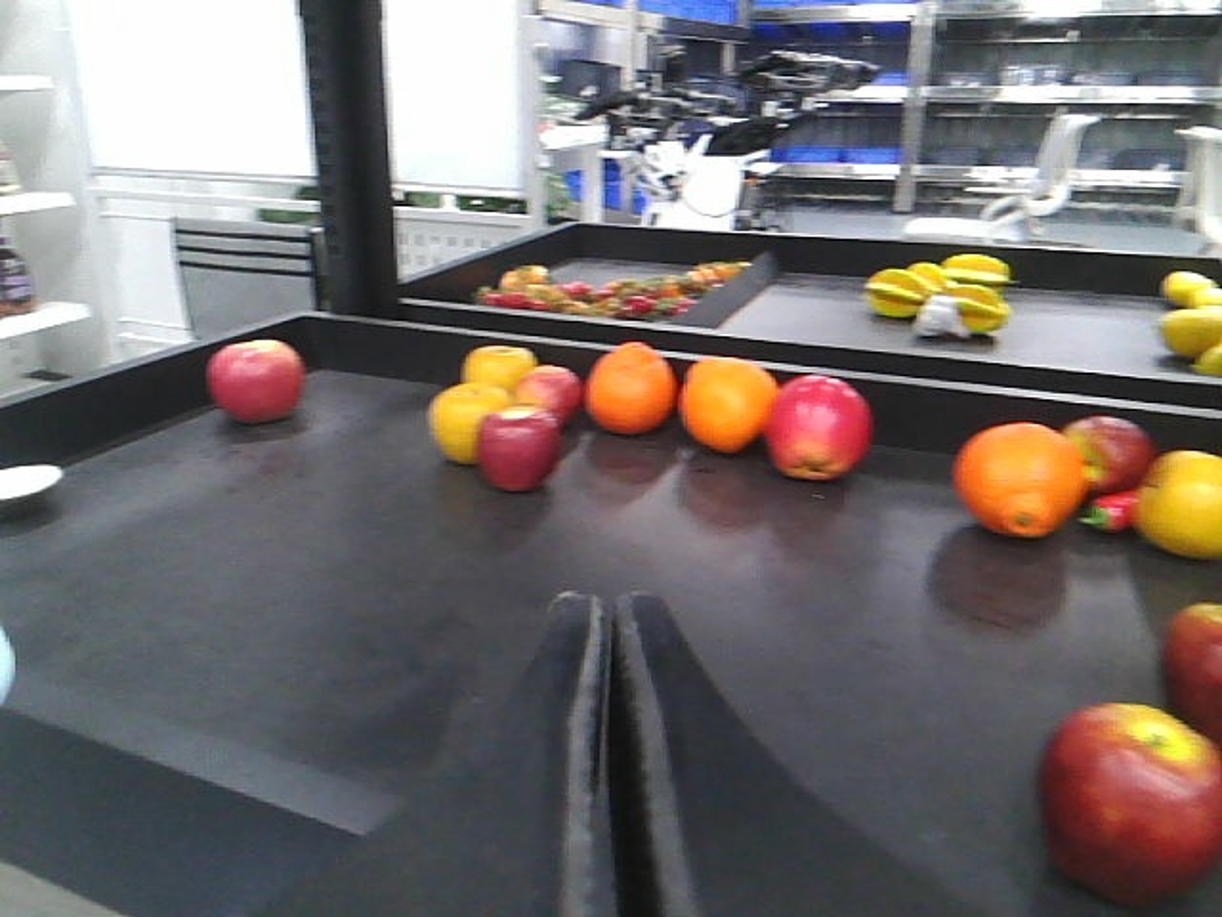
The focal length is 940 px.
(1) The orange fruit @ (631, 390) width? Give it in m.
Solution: approx. 0.097 metres
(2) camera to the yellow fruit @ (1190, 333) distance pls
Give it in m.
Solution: approx. 1.210 metres
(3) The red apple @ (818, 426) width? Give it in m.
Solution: approx. 0.094 metres
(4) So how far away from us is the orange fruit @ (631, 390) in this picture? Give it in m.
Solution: approx. 0.963 metres
